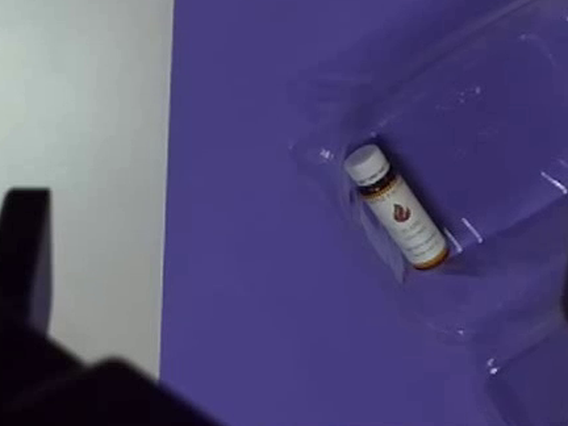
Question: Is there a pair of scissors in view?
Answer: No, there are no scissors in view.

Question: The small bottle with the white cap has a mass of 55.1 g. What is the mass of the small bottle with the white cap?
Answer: The small bottle has a mass of 55.1 g.

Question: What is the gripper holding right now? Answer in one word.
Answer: Nothing

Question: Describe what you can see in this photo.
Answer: A small brown bottle with a white cap and a pale label lies on its side in a clear plastic tray. The tray rests on a purple surface, with a pale grey area along the left. Dark, blurry parts of the gripper show at the edges of the view.

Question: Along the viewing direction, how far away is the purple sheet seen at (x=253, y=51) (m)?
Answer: about 0.534 meters

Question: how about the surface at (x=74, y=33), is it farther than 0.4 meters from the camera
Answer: yes

